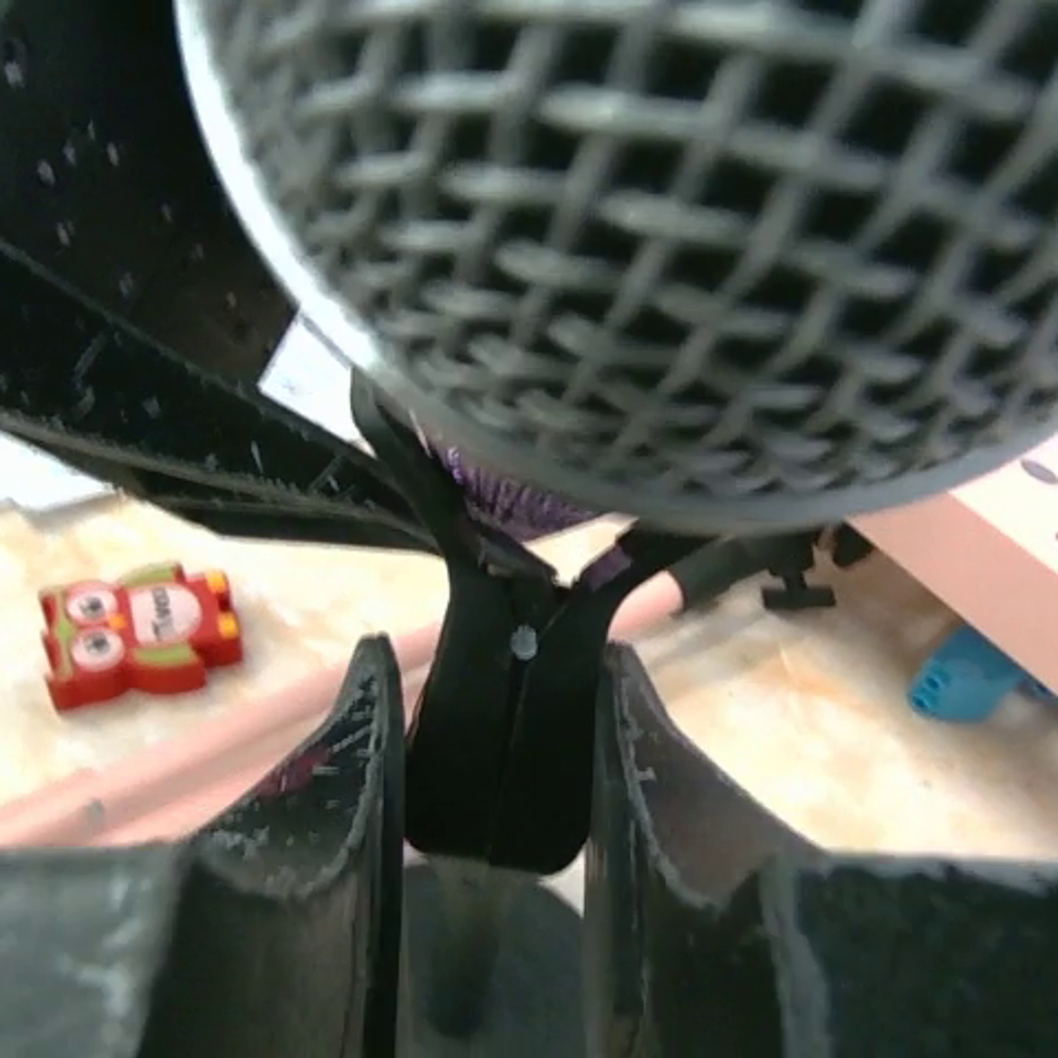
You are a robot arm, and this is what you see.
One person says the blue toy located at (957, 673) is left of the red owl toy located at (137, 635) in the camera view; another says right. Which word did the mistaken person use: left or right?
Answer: left
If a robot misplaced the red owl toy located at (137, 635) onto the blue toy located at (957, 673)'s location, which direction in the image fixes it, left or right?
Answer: left
